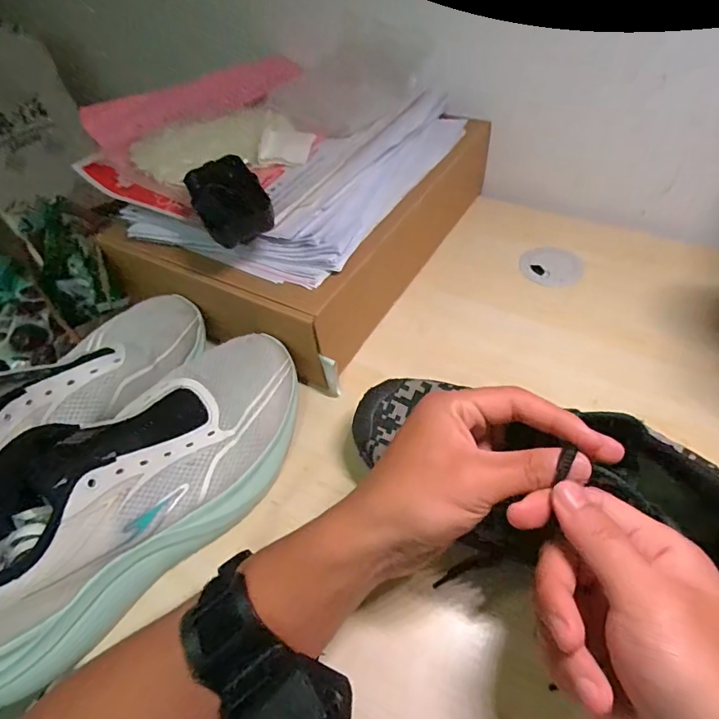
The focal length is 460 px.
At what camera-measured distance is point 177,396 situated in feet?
1.082

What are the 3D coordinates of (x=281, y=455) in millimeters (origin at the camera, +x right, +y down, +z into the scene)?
(-59, 73, 351)

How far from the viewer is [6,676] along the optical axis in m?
0.253

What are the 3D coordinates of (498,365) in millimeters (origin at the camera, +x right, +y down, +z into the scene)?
(123, 5, 413)

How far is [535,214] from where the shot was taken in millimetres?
571

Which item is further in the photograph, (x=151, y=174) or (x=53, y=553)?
(x=151, y=174)

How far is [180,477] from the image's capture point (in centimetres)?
30.7

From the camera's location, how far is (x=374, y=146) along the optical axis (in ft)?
1.487

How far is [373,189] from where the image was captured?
0.427 m

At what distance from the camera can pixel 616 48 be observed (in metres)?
0.446

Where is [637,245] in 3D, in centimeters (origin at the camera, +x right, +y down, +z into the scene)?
(30.4, -12.5, 50.7)

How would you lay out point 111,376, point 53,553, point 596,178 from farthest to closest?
1. point 596,178
2. point 111,376
3. point 53,553

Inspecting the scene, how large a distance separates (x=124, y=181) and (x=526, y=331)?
1.323 feet

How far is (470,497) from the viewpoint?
8.61 inches

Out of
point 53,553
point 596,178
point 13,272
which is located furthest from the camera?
point 13,272

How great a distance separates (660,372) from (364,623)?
0.314 m

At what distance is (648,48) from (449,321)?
311mm

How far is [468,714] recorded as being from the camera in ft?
0.846

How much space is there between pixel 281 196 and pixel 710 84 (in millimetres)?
393

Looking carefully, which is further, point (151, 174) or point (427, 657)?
point (151, 174)

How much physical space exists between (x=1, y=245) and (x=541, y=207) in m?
1.219

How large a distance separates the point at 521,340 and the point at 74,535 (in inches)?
14.48

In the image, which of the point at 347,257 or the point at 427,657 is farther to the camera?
the point at 347,257
